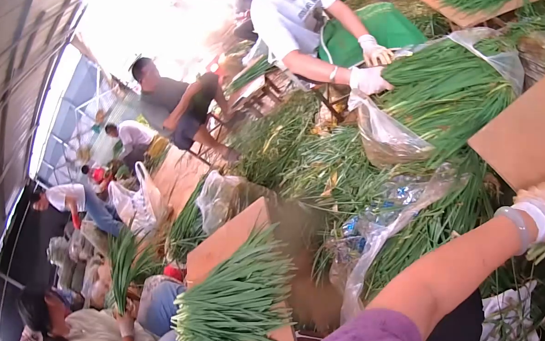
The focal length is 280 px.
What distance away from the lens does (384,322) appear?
0.21 metres

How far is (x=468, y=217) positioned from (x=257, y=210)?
2.036 feet

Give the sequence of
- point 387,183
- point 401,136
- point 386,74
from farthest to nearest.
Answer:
point 387,183 > point 386,74 > point 401,136

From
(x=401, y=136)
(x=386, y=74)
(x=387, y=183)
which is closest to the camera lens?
(x=401, y=136)

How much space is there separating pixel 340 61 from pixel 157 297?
50.64 inches

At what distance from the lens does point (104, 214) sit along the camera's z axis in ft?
8.53

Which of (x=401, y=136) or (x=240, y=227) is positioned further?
(x=240, y=227)

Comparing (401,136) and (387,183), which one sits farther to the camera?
(387,183)

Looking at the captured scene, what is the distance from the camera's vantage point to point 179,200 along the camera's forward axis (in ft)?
7.87

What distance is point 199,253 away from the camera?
1.01 m

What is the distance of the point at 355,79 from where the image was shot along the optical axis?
786 millimetres

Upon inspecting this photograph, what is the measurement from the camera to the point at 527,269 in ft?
1.56

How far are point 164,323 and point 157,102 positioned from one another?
4.621 ft

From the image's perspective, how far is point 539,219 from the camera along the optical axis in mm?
254

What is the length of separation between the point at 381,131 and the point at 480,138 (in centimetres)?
27.7

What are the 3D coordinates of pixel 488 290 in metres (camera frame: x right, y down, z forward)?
(0.529, 0.297, 0.504)

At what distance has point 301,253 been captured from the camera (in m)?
1.18

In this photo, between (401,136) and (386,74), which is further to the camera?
(386,74)

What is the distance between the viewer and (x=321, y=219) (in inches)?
45.57

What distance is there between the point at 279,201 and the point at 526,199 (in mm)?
1174

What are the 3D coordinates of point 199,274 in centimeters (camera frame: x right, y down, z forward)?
(-27.7, 36.3, 95.2)

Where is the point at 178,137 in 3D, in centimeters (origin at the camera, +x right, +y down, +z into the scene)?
(-68.8, -24.7, 197.6)

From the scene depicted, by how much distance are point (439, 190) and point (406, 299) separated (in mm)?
580
